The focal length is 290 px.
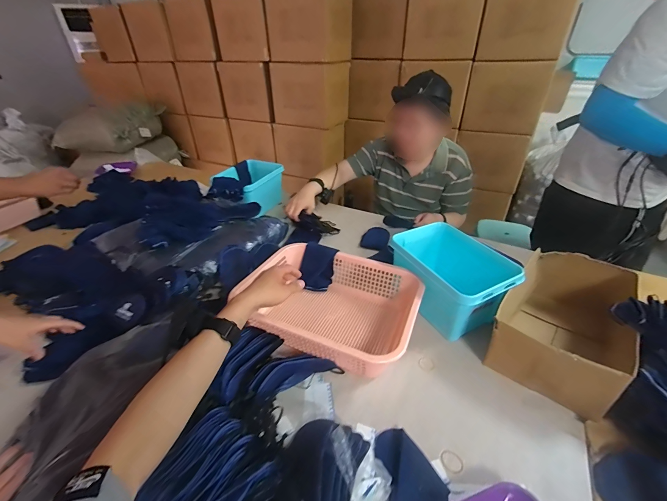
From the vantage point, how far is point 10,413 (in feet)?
1.862

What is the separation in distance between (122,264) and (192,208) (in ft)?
0.841

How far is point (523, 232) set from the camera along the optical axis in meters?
1.577

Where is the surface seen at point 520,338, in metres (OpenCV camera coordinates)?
(0.344, 0.162, 0.542)

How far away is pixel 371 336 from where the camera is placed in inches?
26.94

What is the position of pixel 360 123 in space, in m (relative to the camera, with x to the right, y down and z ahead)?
(0.221, -1.048, 2.438)

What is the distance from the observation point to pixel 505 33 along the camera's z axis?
1904 mm

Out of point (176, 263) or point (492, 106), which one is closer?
point (176, 263)

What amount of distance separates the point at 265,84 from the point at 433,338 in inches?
93.68

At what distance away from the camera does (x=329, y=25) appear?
200.4 centimetres

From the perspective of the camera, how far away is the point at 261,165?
1344 mm

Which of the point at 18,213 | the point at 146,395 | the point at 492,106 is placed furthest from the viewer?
the point at 492,106

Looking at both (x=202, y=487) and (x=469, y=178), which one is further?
(x=469, y=178)

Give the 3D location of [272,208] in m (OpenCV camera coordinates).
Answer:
(-0.262, -0.179, 1.266)

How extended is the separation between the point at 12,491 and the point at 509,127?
277.1cm

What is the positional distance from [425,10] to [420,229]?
206.9 centimetres

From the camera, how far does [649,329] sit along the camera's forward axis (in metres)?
0.518

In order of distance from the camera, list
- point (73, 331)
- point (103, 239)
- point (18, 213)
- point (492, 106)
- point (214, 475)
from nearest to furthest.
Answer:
point (214, 475) → point (73, 331) → point (103, 239) → point (18, 213) → point (492, 106)

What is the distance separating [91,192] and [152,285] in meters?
1.159

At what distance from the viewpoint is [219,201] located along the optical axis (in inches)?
41.08

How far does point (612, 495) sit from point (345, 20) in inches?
101.59

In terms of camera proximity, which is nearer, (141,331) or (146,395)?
(146,395)

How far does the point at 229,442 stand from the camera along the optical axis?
424 millimetres
